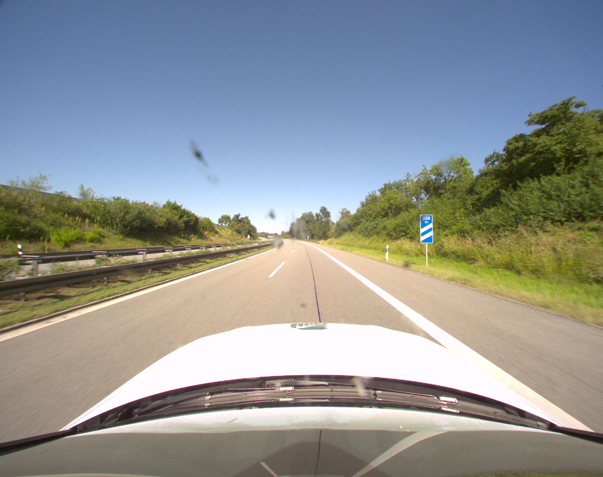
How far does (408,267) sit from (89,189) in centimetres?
3690

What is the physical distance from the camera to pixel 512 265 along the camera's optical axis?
9579 mm

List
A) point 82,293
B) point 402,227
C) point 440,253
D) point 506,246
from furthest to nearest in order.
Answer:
1. point 402,227
2. point 440,253
3. point 506,246
4. point 82,293

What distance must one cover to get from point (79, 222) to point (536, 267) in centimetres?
3994

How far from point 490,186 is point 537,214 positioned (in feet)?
28.9

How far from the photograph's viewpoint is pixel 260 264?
13787 millimetres

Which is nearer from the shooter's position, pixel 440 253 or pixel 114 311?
pixel 114 311

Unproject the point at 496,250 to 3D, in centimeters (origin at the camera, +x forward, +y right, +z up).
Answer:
(1034, 873, -60)

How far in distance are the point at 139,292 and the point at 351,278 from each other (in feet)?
23.0

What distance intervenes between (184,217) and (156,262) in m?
42.9

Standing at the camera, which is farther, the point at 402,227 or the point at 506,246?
the point at 402,227

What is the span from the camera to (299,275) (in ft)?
31.1

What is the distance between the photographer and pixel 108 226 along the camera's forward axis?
96.1ft

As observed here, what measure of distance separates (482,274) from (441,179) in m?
20.6

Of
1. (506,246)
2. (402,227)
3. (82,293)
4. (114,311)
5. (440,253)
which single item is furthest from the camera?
(402,227)

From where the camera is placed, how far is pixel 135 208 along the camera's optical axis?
102ft

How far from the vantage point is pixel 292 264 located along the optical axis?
13.9 m

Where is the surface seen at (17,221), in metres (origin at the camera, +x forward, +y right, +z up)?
(18.97, -24.27, 1.29)

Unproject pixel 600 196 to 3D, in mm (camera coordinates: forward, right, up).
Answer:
(8329, 10889, 1481)

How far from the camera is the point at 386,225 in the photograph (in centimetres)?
3011

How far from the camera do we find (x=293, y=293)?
251 inches

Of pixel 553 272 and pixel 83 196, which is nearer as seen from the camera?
pixel 553 272

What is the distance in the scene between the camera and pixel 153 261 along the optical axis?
8.67 meters
